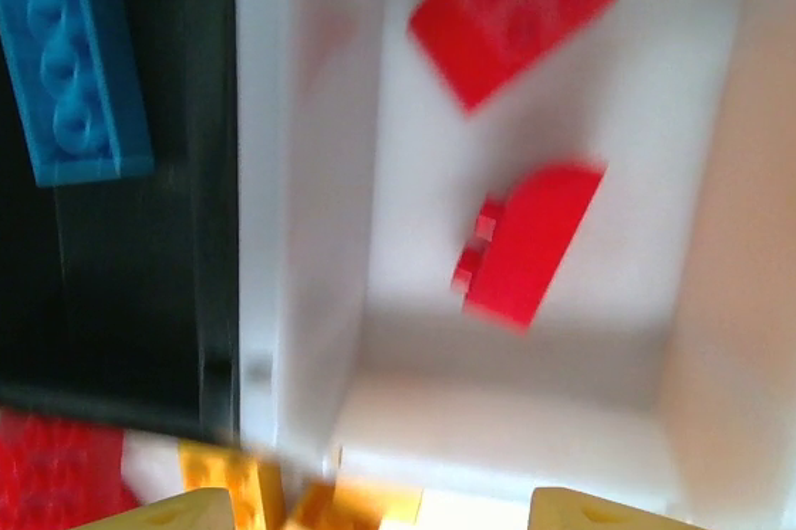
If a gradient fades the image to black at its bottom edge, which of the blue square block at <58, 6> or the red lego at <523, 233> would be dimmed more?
The red lego.
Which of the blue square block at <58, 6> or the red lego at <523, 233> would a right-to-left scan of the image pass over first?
The red lego.
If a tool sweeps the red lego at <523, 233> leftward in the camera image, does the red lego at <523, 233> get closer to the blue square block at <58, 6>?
Yes.
